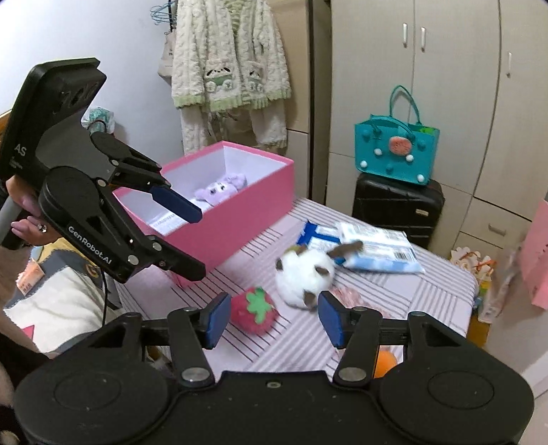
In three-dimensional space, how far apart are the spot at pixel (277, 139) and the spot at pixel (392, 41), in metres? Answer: 0.805 metres
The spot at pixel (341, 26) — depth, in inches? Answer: 33.5 inches
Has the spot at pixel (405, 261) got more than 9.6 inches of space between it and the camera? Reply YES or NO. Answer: YES
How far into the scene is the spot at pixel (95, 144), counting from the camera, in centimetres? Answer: 18.8 centimetres
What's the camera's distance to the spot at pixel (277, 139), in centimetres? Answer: 139.8 centimetres
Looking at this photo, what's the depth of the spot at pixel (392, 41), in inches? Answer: 30.5 inches
